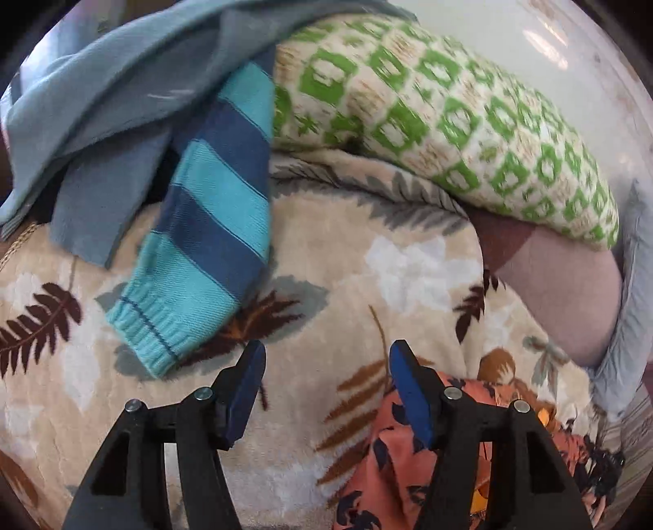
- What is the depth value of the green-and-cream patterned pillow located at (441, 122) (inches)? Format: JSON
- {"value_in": 6.7}
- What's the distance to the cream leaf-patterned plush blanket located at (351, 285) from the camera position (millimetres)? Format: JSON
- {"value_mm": 196}
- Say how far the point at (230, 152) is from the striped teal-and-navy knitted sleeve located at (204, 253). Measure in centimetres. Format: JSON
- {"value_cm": 7.6}
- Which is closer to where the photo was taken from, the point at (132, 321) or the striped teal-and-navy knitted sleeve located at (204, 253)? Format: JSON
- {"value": "point at (132, 321)"}
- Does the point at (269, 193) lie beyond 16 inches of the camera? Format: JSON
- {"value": false}
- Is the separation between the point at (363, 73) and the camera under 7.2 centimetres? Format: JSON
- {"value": false}
